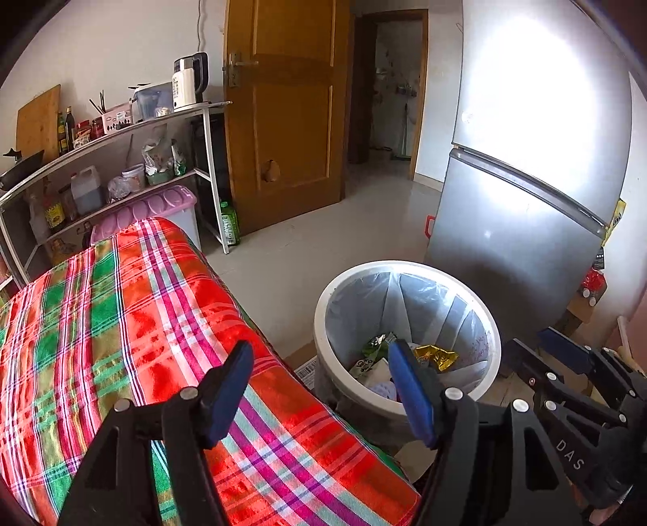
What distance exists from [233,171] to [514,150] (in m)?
1.14

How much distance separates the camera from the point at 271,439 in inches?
5.40

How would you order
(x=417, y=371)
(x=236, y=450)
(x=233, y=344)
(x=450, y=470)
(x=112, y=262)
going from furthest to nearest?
(x=112, y=262), (x=233, y=344), (x=236, y=450), (x=417, y=371), (x=450, y=470)

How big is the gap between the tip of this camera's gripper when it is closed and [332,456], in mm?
81

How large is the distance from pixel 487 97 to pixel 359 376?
67.4 centimetres

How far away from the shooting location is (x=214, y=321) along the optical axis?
8.41 inches

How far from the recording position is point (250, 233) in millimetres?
1338

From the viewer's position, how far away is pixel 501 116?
37.1 centimetres

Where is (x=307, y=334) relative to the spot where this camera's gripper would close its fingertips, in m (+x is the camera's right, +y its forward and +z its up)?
(-0.044, 0.720, -0.160)

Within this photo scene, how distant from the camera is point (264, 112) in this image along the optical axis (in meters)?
0.99

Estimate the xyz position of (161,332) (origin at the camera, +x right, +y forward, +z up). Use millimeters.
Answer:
(-148, 196, -50)

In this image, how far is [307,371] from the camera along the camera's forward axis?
1.691ft

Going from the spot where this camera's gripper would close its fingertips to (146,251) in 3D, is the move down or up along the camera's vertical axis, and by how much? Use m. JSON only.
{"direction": "up", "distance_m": 0.074}

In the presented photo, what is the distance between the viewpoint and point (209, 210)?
1212mm

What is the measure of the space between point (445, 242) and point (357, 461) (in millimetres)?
672

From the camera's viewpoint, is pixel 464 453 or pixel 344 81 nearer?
pixel 464 453

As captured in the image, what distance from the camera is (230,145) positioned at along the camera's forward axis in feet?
3.25

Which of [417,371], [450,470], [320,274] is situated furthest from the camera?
[320,274]

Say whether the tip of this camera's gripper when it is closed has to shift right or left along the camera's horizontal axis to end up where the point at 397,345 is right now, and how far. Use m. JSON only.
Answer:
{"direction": "right", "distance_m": 0.035}

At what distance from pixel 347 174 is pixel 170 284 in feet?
7.64

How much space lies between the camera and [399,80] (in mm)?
2502

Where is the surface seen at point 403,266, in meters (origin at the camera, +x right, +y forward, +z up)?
(0.128, 0.367, 0.018)

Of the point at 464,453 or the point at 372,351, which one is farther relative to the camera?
the point at 372,351

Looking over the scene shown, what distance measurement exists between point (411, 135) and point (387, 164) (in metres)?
0.84

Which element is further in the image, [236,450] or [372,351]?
[372,351]

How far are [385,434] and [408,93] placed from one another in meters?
3.88

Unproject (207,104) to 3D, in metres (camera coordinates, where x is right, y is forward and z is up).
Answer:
(-0.429, 0.710, 0.663)
